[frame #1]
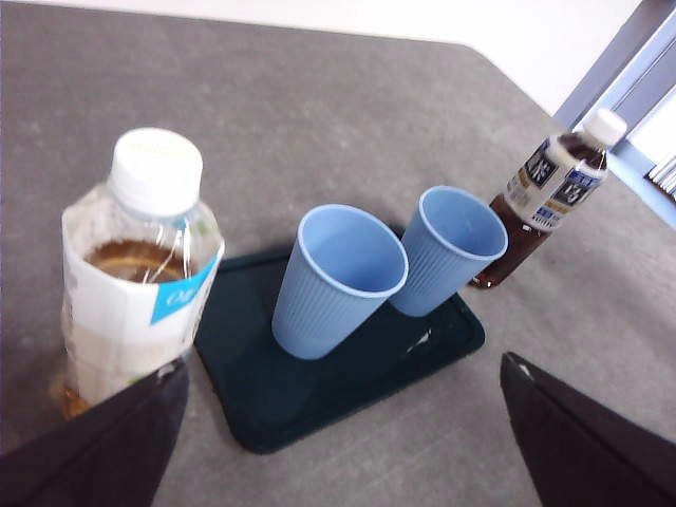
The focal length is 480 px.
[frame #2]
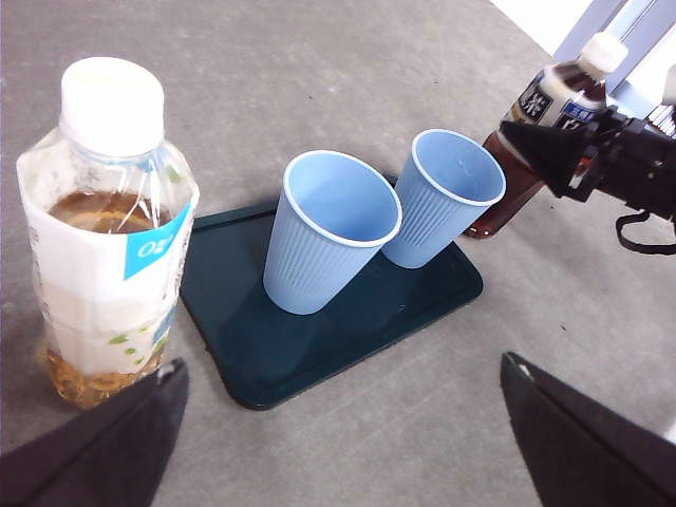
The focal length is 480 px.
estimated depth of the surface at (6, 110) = 39.5 cm
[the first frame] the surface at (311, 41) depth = 76.9 cm
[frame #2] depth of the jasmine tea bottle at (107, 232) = 17.2 cm
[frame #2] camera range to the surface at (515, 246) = 53.4 cm
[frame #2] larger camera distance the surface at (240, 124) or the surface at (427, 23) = The surface at (427, 23)
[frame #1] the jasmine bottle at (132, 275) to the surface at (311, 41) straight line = 68.1 cm
